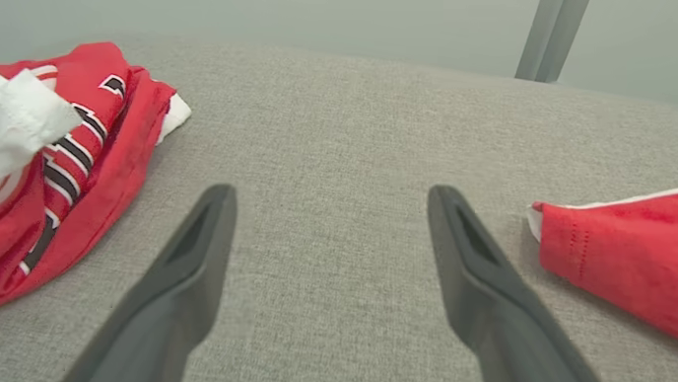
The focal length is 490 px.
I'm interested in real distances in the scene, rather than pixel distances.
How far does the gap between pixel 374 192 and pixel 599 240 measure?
11.0 centimetres

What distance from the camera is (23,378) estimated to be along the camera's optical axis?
0.174 meters

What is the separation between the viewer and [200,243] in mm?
84

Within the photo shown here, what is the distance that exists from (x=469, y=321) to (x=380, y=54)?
27.39 inches

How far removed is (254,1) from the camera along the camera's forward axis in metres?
0.709

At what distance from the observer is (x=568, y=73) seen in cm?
73.5

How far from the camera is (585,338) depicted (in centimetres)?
20.9

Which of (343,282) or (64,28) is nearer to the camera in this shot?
(343,282)

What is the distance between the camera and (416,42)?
72.2 centimetres

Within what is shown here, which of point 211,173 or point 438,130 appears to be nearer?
point 211,173

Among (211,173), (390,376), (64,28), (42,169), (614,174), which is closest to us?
(390,376)

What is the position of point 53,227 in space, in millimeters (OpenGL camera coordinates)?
(-124, -16, -204)

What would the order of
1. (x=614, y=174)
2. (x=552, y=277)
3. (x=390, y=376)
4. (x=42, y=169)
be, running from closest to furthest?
(x=390, y=376) < (x=42, y=169) < (x=552, y=277) < (x=614, y=174)

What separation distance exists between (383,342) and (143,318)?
0.471ft

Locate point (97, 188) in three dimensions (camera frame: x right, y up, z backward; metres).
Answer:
(-0.110, 0.002, -0.214)

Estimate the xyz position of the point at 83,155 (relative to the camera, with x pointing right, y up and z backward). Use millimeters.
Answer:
(-121, 17, -221)

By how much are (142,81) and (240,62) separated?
0.145 metres

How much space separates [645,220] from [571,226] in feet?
0.116

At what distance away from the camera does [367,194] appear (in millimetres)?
267

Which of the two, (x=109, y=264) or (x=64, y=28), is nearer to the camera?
(x=109, y=264)

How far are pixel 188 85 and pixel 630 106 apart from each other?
36.0 cm

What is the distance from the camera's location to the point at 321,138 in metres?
0.305

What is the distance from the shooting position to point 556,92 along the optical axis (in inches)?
16.56
